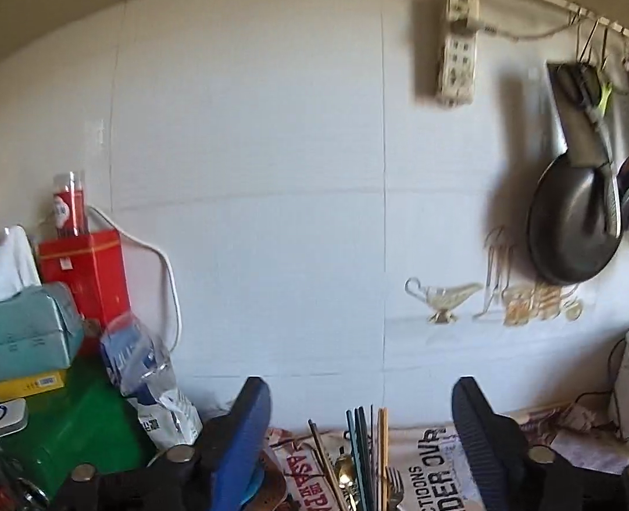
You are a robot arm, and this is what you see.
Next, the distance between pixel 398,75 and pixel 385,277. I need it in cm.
31.4 cm
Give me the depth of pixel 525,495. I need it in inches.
2.2 in
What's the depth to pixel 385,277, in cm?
54.2 cm
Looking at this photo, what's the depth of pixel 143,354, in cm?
43.1 cm
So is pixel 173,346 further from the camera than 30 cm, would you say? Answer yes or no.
yes
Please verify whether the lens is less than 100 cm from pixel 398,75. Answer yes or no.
yes
